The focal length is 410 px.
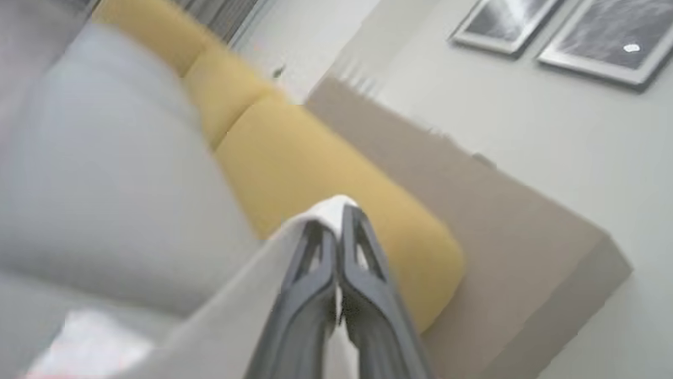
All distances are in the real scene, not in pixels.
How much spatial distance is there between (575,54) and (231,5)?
10.179ft

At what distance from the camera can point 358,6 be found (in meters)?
2.210

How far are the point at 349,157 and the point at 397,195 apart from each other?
25.5 centimetres

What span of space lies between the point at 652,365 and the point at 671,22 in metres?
1.008

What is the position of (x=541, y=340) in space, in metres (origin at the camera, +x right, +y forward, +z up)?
(0.490, 0.985, -0.362)

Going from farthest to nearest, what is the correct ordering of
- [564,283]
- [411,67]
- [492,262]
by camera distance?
[411,67]
[492,262]
[564,283]

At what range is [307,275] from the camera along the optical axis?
85mm

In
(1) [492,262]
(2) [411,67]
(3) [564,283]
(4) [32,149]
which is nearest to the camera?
(4) [32,149]

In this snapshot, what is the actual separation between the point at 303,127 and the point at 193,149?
37.2cm

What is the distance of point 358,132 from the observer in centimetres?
168.9

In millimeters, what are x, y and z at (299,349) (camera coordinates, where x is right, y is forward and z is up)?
(-6, 69, -27)

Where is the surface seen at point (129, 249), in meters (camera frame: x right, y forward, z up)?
(-0.335, 0.663, -0.097)

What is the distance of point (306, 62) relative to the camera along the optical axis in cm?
231.9

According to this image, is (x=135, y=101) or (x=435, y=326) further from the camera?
(x=135, y=101)

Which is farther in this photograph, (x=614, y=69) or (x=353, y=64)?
(x=353, y=64)

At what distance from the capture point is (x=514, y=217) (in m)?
1.038

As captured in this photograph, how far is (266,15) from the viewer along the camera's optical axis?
3320 millimetres

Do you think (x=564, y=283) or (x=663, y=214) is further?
(x=663, y=214)

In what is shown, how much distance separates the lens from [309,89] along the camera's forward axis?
2149 mm

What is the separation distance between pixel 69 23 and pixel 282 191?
3346 millimetres

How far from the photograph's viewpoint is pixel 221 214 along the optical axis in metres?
1.040

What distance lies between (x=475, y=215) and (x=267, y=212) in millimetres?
589

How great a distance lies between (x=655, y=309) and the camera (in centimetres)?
97.1
